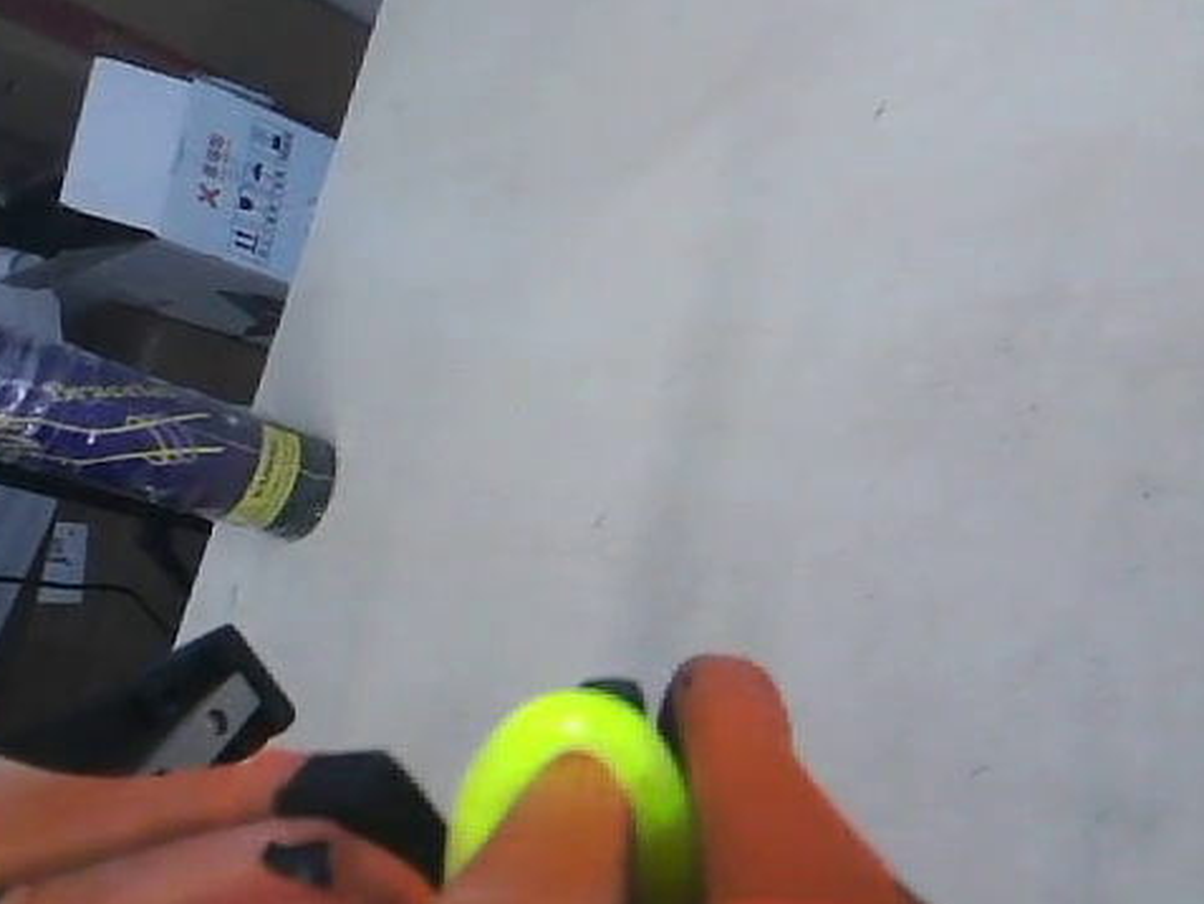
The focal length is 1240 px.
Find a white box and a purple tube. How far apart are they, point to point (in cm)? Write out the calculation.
White box: pixel (200, 162), depth ~ 162.2 cm
Purple tube: pixel (99, 443), depth ~ 62.5 cm
Difference in the image plane ~ 46.5 cm
Depth difference = 162.2 - 62.5 = 99.7 cm
Distance = sqrt(difference in the image plane**2 + depth difference**2) = sqrt(46.5**2 + 99.7**2) = 110.0 cm
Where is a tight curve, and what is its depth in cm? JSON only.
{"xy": [594, 746], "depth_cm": 9.9}
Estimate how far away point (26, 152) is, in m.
1.893
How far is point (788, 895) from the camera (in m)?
0.078
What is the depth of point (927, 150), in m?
0.453
